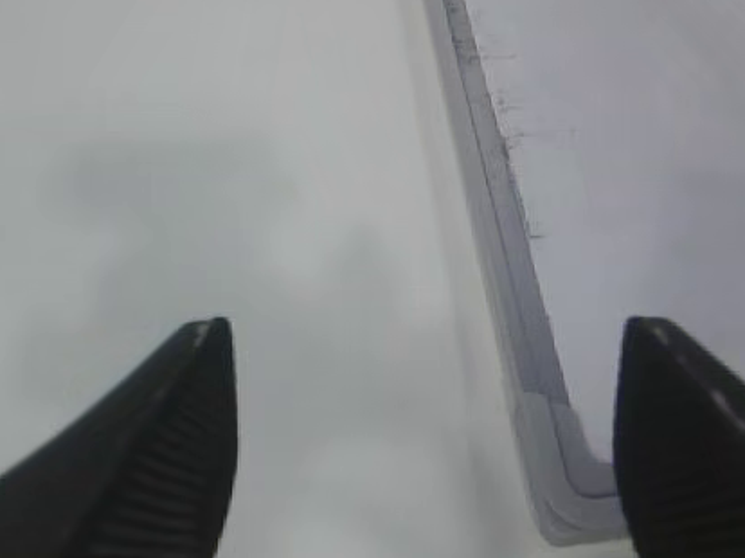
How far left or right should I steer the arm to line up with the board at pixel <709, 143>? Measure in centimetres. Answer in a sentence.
The left/right gap between the gripper fingers and the board at pixel <709, 143> measures 12.8 cm to the right.
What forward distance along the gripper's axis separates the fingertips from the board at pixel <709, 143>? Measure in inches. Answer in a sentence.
Looking down the gripper's axis, the fingertips are behind the board at pixel <709, 143> by 10.4 in.
